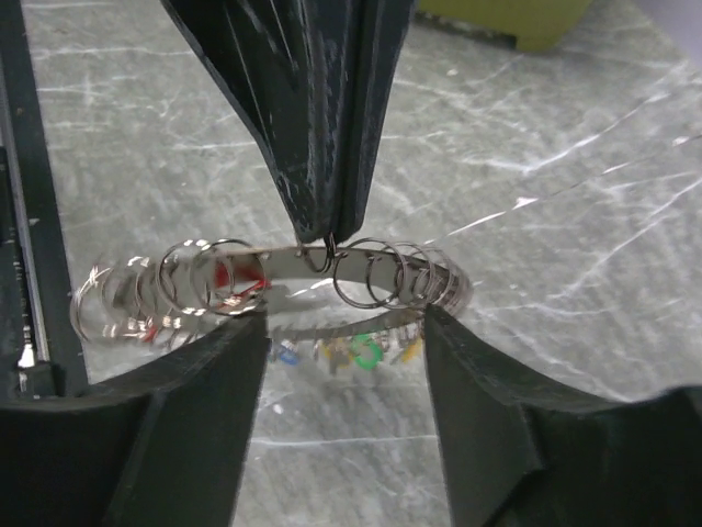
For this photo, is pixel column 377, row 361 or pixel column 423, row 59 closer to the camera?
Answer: pixel column 377, row 361
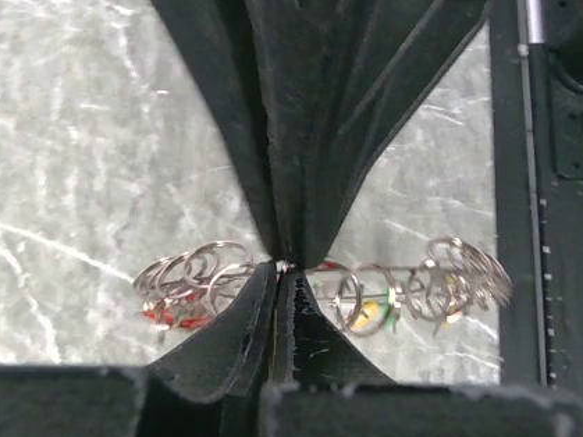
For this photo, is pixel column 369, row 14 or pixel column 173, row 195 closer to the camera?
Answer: pixel column 369, row 14
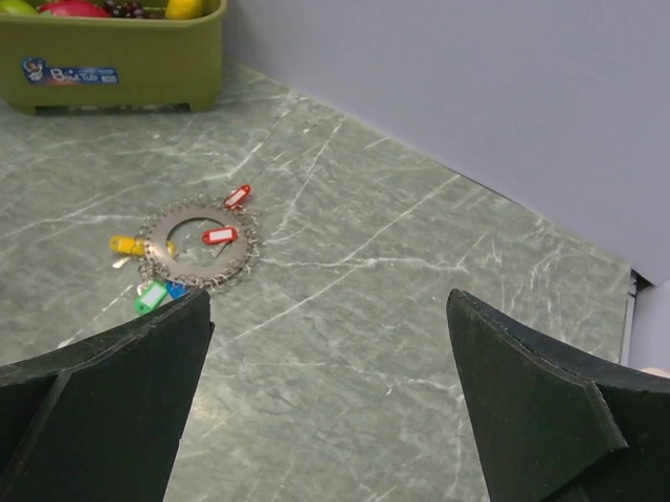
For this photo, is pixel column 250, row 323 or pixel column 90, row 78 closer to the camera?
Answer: pixel column 250, row 323
